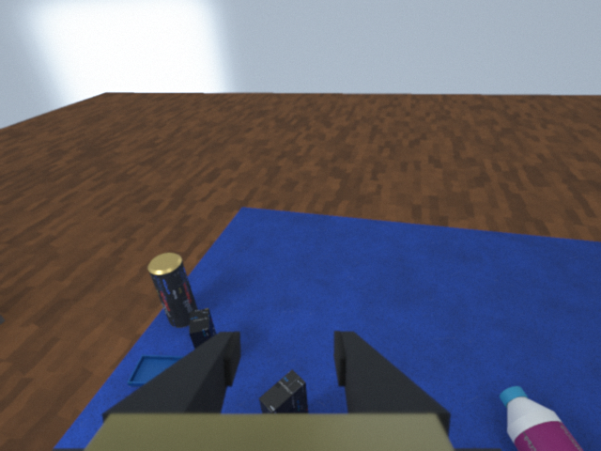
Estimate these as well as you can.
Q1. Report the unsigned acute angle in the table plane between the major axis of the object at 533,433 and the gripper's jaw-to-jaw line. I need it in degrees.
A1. 82

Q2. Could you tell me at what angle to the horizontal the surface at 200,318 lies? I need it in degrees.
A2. 0

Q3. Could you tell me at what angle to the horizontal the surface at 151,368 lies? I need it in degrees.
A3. 0

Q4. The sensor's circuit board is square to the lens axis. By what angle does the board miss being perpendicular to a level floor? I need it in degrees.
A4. 34

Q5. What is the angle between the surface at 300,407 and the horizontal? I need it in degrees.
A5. 90

